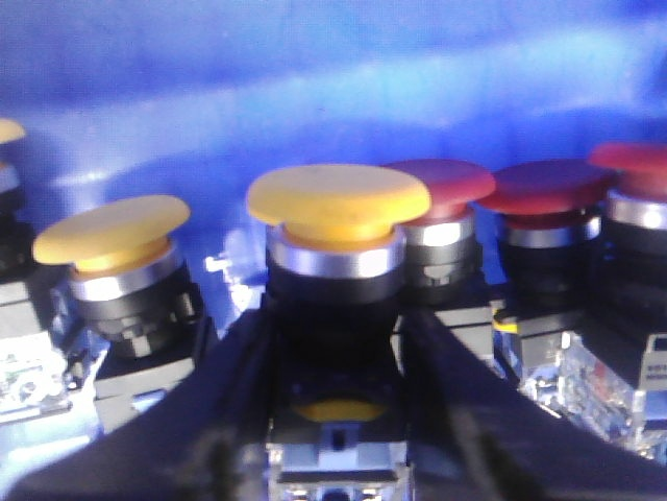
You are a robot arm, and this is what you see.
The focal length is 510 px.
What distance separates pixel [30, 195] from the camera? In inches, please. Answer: 6.1 in.
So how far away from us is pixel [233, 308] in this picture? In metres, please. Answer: 0.165 m.
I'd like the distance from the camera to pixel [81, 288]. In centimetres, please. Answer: 12.7 cm.
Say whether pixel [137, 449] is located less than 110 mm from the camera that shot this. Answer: Yep.
